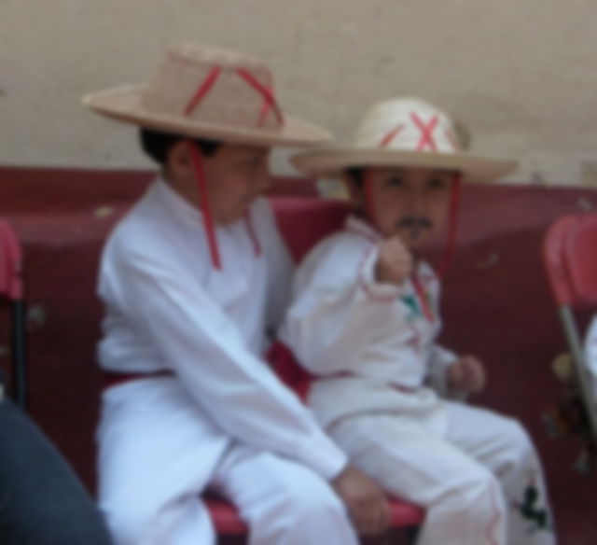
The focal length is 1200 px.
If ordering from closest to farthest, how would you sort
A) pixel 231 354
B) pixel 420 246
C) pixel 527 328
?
1. pixel 231 354
2. pixel 420 246
3. pixel 527 328

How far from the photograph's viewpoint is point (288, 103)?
365 centimetres

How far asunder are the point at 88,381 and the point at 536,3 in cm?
186

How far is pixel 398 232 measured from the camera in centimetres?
299

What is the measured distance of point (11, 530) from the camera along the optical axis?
7.37 feet

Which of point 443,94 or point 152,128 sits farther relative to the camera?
point 443,94

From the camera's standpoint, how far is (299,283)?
3.00 meters

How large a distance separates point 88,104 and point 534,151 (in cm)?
175

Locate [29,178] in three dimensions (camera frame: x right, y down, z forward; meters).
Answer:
(-0.75, -0.26, 3.37)

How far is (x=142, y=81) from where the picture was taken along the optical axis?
11.4ft

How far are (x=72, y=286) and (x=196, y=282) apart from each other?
0.69m

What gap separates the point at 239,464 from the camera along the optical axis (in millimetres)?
2615

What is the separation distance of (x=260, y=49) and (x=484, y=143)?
0.81m

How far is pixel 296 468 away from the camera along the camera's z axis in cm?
258

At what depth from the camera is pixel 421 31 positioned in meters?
3.78

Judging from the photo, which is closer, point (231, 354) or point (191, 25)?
point (231, 354)

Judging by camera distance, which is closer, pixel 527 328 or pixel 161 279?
pixel 161 279

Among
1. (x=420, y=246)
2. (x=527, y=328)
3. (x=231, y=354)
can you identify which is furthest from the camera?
(x=527, y=328)

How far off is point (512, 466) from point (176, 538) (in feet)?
3.15

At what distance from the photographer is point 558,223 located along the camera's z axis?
3.23 metres

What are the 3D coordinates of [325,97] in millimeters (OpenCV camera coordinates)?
(82, -538, 3701)

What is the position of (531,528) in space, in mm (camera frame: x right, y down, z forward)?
(589, 647, 3041)

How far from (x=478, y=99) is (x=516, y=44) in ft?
0.71
